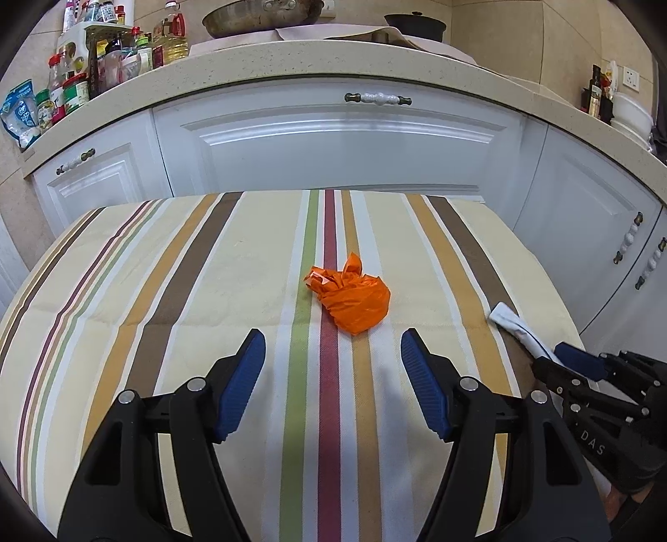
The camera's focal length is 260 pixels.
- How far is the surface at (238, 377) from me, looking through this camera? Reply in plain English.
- The distance between the lens and the surface at (238, 377) is 8.5 centimetres.
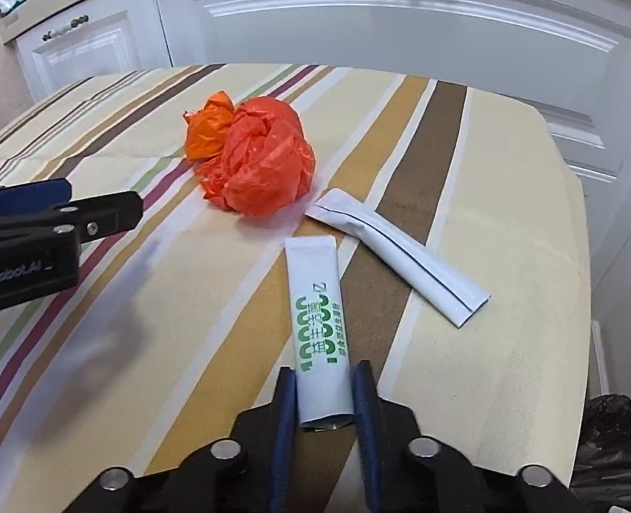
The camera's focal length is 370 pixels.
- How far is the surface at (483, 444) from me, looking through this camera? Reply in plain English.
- The distance between the lens and the surface at (483, 444) is 10.3 centimetres.
